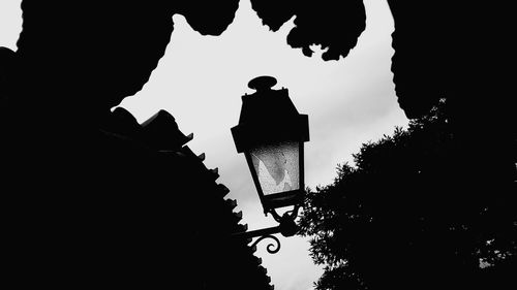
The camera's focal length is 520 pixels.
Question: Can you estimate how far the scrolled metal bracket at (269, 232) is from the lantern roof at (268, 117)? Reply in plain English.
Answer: The real-world distance between the lantern roof at (268, 117) and the scrolled metal bracket at (269, 232) is approximately 65.6 cm.

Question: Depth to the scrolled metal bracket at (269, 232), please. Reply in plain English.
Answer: The range from the camera to the scrolled metal bracket at (269, 232) is 295.0 cm.

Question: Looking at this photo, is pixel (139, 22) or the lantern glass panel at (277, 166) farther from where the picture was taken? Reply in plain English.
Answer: Comparing how far pixel (139, 22) and the lantern glass panel at (277, 166) are from the camera, the farther is the lantern glass panel at (277, 166).

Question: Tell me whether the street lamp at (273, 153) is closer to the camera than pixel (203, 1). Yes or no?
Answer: no

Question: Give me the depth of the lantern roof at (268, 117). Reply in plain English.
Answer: Relative to the camera, the lantern roof at (268, 117) sits at a depth of 287.1 cm.

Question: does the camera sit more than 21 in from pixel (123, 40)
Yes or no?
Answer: yes

